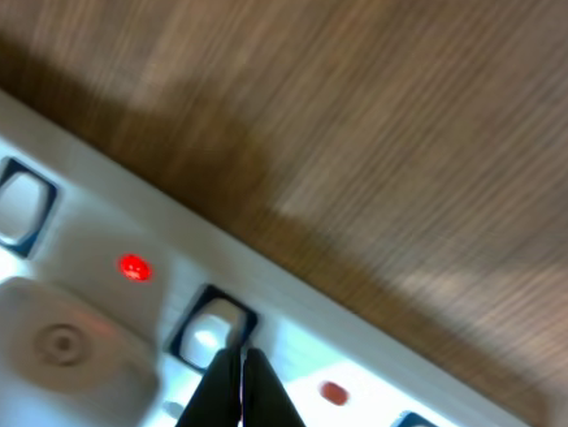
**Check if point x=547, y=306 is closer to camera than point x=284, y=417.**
no

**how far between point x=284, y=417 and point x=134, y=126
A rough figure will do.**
8 centimetres

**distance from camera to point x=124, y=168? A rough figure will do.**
10 centimetres

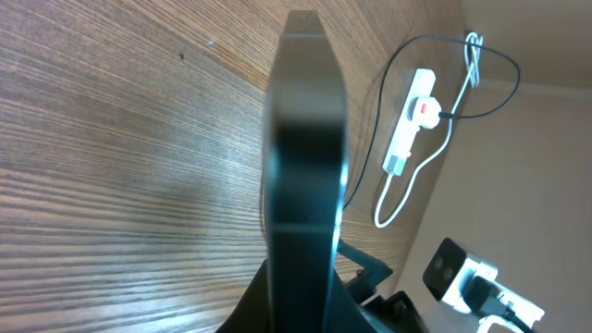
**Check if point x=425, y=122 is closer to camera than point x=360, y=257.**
no

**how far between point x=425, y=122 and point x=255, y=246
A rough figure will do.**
38 centimetres

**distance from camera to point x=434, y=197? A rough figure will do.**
90 centimetres

